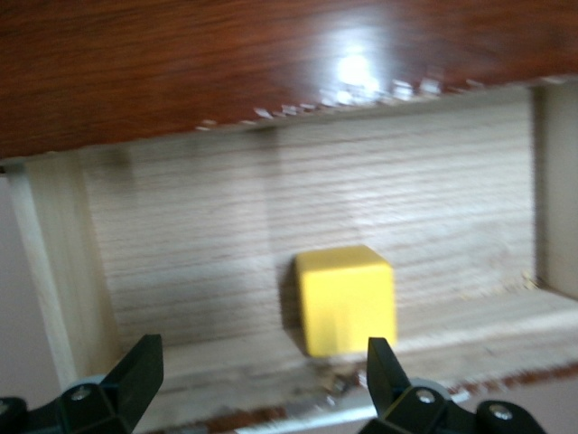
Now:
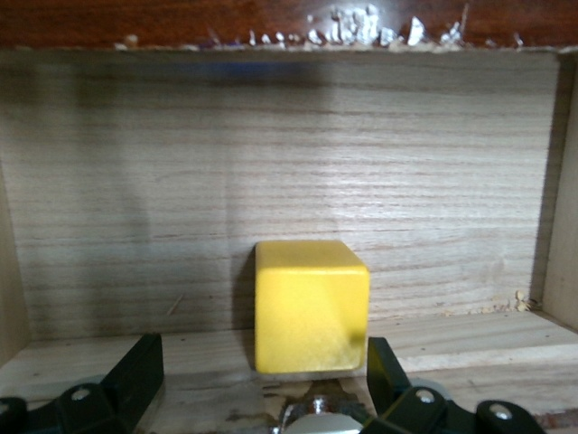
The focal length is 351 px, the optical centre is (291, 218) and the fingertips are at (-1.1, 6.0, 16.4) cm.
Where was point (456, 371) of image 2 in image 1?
[474, 342]
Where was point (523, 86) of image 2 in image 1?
[500, 99]
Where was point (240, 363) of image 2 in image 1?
[295, 353]
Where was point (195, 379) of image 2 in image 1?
[260, 368]
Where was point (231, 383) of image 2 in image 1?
[290, 368]
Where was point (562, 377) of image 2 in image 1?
[567, 339]
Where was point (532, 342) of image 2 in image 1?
[539, 313]
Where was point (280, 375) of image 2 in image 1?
[328, 358]
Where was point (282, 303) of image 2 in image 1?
[322, 300]
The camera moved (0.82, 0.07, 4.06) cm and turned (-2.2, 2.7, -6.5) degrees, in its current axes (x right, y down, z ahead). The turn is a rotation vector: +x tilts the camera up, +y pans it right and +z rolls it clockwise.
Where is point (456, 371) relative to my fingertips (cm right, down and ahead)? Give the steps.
Match in image 1: (474, 342)
Lens distortion: small
Without the rotation = (474, 342) rotated by (2.2, -2.7, 6.5) degrees = (437, 343)
Parallax in y = 343 - 371 = -28 px
Pixels from centre = 343 - 218 = 125 px
Depth = (focal length * move down - pixels from centre * move ahead) / parallax = (351 * 0.07 - 125 * 4.06) / (-28) = (24.57 - 507.5) / (-28) = -482.93 / (-28) = 17.2 cm
Right of the camera: about 8.2 cm
Down from the camera: about 7.6 cm
From the fingertips = (right, down, depth) - fingertips = (8.2, 7.6, 17.2) - (-1.1, 6.0, 16.4) = (9.3, 1.6, 0.8) cm
Is that point where the fingertips would close? no
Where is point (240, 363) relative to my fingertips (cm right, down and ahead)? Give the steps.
Match in image 1: (295, 353)
Lens distortion: small
Without the rotation = (295, 353) rotated by (2.2, -2.7, 6.5) degrees = (264, 337)
Parallax in y = 337 - 363 = -26 px
Pixels from centre = 337 - 218 = 119 px
Depth = (focal length * move down - pixels from centre * move ahead) / parallax = (351 * 0.07 - 119 * 4.06) / (-26) = (24.57 - 483.14) / (-26) = -458.57 / (-26) = 17.6 cm
Right of the camera = (x - centre x) * depth / focal length = (240 - 291) * 17.6 / 351 = -2.6 cm
Down from the camera = (y - centre y) * depth / focal length = (363 - 218) * 17.6 / 351 = 7.3 cm
From the fingertips = (right, down, depth) - fingertips = (-2.6, 7.3, 17.6) - (-1.1, 6.0, 16.4) = (-1.5, 1.3, 1.2) cm
Is that point where the fingertips would close? maybe
